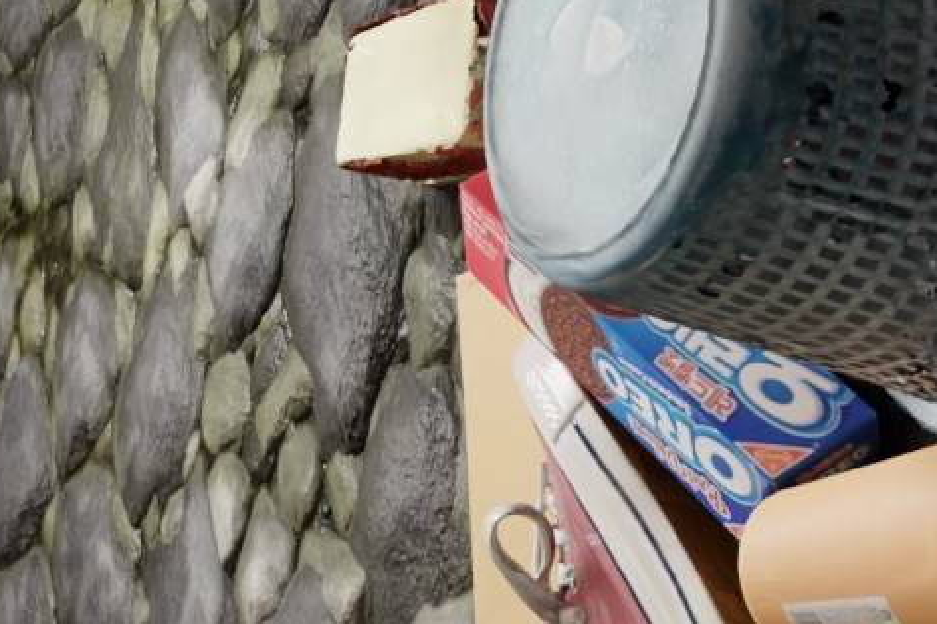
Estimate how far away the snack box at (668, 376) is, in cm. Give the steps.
Opposite edges: (483, 173), (803, 485)
Real size ~ 18.2 cm
Apparent size = sqrt((803 - 483)**2 + (485 - 173)**2) = 447 px
Focal length ~ 1820 px
Depth = focal length * real size / apparent size = 1820 * 18.2 / 447 = 74.1 cm
